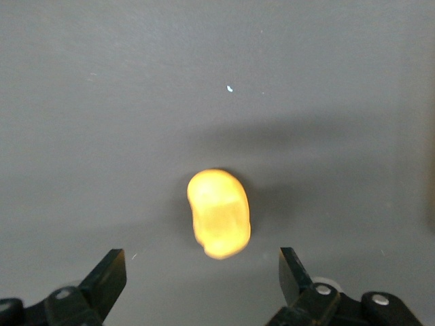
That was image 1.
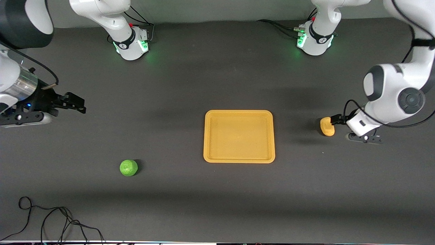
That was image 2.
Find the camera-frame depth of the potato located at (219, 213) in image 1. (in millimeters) 261 millimeters
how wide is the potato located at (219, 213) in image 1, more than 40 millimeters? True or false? True
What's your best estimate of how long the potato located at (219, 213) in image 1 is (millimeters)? 94 millimeters
